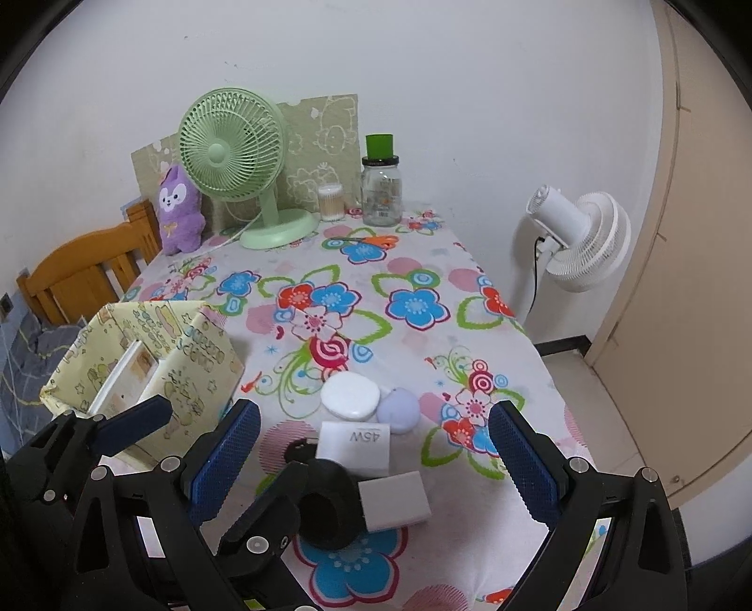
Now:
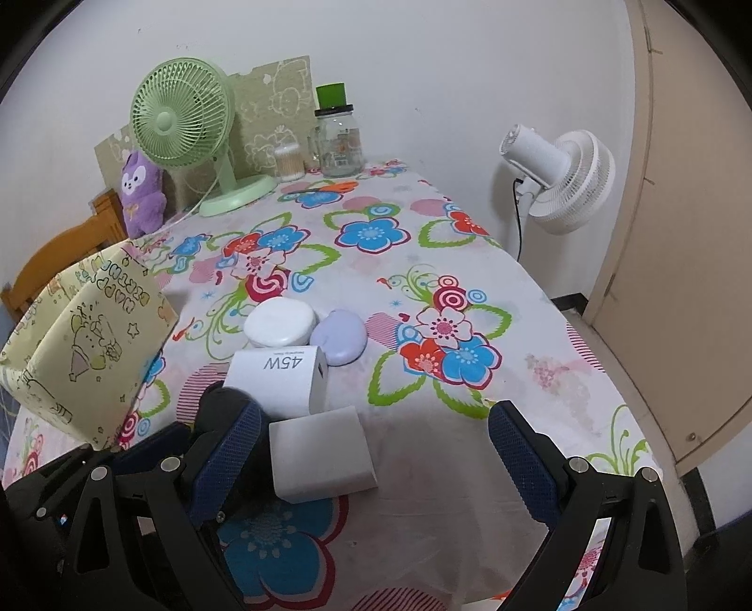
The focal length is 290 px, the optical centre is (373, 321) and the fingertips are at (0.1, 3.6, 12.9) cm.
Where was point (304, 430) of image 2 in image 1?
[384, 487]
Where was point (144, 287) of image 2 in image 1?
[220, 346]
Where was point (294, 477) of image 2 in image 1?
[380, 519]
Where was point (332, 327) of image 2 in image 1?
[393, 404]
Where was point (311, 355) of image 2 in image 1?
[386, 432]
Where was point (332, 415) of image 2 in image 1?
[403, 477]
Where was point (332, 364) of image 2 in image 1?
[394, 433]
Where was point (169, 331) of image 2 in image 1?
[237, 381]
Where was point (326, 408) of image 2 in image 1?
[390, 466]
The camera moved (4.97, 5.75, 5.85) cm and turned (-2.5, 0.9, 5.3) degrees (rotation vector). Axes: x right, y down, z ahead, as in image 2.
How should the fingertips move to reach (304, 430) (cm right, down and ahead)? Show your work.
Same point in image 1: (384, 487)
Lens distortion: too large to triangulate
Estimated depth ≈ 12.9 cm
Right of the camera ≈ -3.3 cm
Down from the camera ≈ 5.2 cm
Offset = (right, down, depth) − fingertips = (-3.3, 5.2, 12.9) − (0.1, 3.6, 12.9) = (-3.4, 1.6, 0.0) cm
Would closing now pinch that exact spot? maybe
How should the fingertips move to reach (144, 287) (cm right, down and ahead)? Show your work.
Same point in image 1: (220, 346)
Lens distortion: too large to triangulate
Estimated depth ≈ 19.4 cm
Right of the camera ≈ -20.0 cm
Down from the camera ≈ -3.0 cm
Offset = (right, down, depth) − fingertips = (-20.0, -3.0, 19.4) − (0.1, 3.6, 12.9) = (-20.1, -6.6, 6.5) cm
Would closing now pinch that exact spot? no
